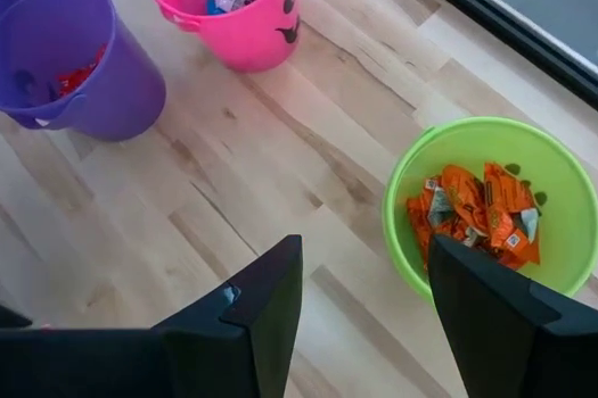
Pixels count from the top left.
[INFO] fingertip plane to the green cup at column 480, row 140: 19.8 centimetres
[INFO] the green cup at column 480, row 140 left/right of gripper: right
